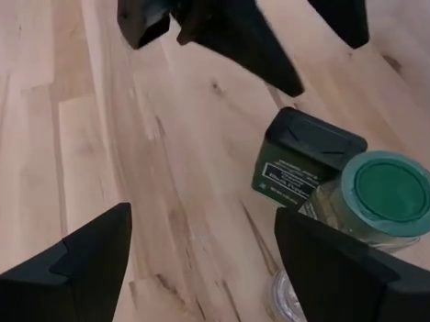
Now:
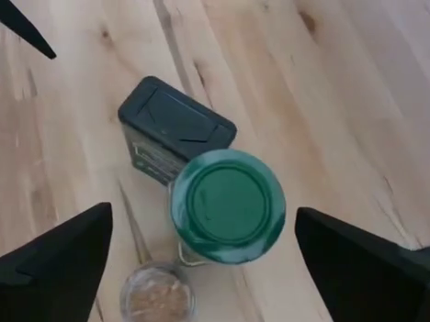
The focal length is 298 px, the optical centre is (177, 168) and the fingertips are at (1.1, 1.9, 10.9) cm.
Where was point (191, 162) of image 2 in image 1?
[350, 162]
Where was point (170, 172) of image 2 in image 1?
[297, 188]
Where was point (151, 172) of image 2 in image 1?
[272, 193]
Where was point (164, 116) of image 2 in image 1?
[305, 135]
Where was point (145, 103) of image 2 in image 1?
[287, 127]
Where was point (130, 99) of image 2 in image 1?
[273, 124]
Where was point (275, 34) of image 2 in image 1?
[362, 75]
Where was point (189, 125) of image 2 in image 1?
[327, 141]
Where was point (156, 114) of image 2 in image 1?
[298, 134]
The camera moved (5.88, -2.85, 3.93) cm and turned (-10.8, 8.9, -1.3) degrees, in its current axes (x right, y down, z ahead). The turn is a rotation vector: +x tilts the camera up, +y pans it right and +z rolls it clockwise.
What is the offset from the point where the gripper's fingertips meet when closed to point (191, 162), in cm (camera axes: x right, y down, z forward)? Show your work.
Same point in image 1: (350, 162)
Lens distortion: small
Corrected for the turn = (350, 162) rotated by (10.8, -8.9, 1.3) degrees = (296, 111)
Shift in x = 296 - 191 = 105 px
Pixels from centre = 296 - 177 = 119 px
Depth = (focal length * move right - pixels from centre * move ahead) / shift = (298 * 5.88 - 119 * 3.93) / 105 = (1752.24 - 467.67) / 105 = 1284.57 / 105 = 12.2 cm
Right of the camera = (x - centre x) * depth / focal length = (191 - 177) * 12.2 / 298 = 0.6 cm
Down from the camera = (y - centre y) * depth / focal length = (162 - 168) * 12.2 / 298 = -0.2 cm
Offset = (right, down, depth) - fingertips = (0.6, -0.2, 12.2) - (1.1, 1.9, 10.9) = (-0.5, -2.1, 1.3) cm
Would closing now pinch that exact spot? no
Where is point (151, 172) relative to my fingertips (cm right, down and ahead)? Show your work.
Same point in image 1: (272, 193)
Lens distortion: small
Corrected for the turn = (272, 193) rotated by (10.8, -8.9, 1.3) degrees = (223, 138)
Shift in x = 223 - 151 = 72 px
Pixels from centre = 223 - 177 = 46 px
Depth = (focal length * move right - pixels from centre * move ahead) / shift = (298 * 5.88 - 46 * 3.93) / 72 = (1752.24 - 180.78) / 72 = 1571.46 / 72 = 21.8 cm
Right of the camera = (x - centre x) * depth / focal length = (151 - 177) * 21.8 / 298 = -1.9 cm
Down from the camera = (y - centre y) * depth / focal length = (172 - 168) * 21.8 / 298 = 0.3 cm
Offset = (right, down, depth) - fingertips = (-1.9, 0.3, 21.8) - (1.1, 1.9, 10.9) = (-3.0, -1.6, 10.9) cm
Would closing now pinch that exact spot? no
